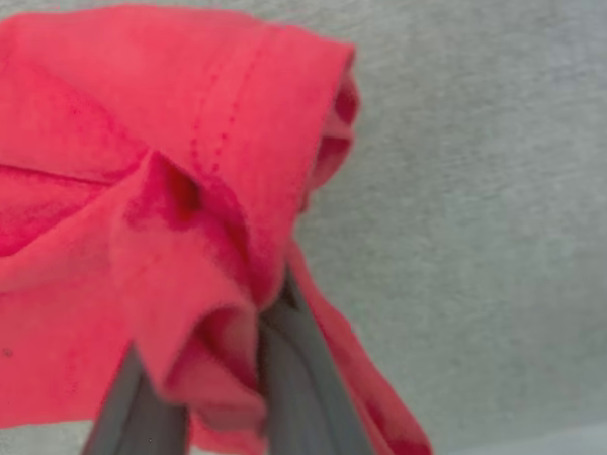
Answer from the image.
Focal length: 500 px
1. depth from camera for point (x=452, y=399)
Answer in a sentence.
The distance from the camera to point (x=452, y=399) comes out to 16.3 centimeters.
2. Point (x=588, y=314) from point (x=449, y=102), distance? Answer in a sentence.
Measured in 3D, the distance from point (x=588, y=314) to point (x=449, y=102) is 7.5 centimeters.
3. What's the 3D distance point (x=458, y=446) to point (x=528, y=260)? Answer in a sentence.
The straight-line distance between point (x=458, y=446) and point (x=528, y=260) is 6.3 centimeters.
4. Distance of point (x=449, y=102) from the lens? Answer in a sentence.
The range from the camera to point (x=449, y=102) is 15.0 centimeters.
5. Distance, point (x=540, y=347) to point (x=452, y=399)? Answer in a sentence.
The direct distance between point (x=540, y=347) and point (x=452, y=399) works out to 3.0 centimeters.
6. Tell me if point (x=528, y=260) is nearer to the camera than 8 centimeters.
No.
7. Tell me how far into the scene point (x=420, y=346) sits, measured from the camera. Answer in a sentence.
Point (x=420, y=346) has a depth from the camera of 16.1 centimeters.
